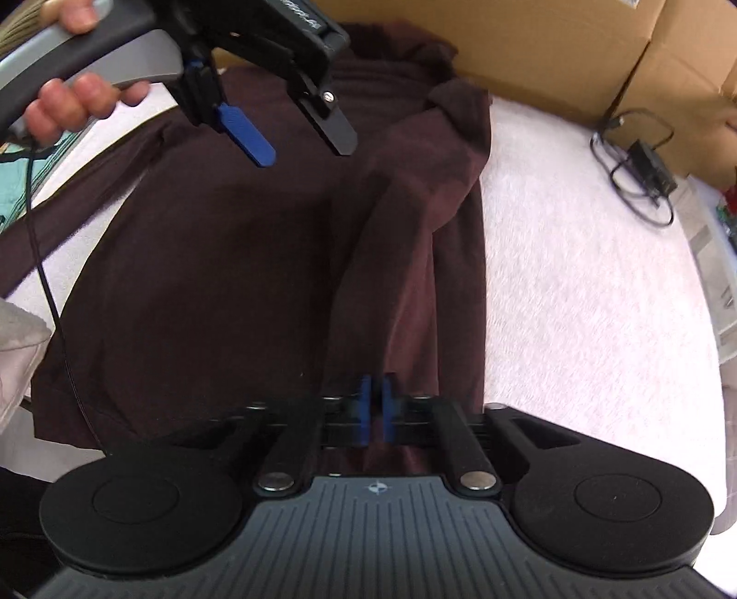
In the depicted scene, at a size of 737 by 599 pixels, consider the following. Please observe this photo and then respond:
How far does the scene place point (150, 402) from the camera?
0.651ft

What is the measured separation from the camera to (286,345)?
22.4 cm

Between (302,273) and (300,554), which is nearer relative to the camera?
(300,554)

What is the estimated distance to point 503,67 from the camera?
36.6cm

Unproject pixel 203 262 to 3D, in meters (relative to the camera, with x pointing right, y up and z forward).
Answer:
(-0.138, 0.038, 0.248)

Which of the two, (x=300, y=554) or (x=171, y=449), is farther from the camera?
(x=171, y=449)

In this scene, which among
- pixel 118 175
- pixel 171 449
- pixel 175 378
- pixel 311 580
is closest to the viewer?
pixel 311 580

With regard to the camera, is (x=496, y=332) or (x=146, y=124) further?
(x=146, y=124)

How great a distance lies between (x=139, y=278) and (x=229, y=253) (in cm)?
8.6

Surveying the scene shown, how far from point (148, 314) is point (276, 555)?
250 mm

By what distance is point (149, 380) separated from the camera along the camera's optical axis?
8.08 inches

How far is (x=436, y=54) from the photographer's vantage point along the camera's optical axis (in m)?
0.334

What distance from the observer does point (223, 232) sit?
0.856ft

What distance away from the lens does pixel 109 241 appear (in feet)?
0.827

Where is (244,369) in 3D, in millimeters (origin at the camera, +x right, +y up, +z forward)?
(-89, -40, 216)

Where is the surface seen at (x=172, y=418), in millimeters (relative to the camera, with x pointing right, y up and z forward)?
(-140, -74, 196)

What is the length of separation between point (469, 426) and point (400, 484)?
3.1cm

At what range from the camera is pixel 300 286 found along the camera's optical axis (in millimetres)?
243

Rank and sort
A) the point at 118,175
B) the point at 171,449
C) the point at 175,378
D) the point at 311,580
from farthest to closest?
the point at 118,175, the point at 175,378, the point at 171,449, the point at 311,580

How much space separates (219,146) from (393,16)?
0.285m

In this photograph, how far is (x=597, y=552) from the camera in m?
0.035

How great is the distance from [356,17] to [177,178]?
1.042 ft

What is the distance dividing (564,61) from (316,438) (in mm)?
521
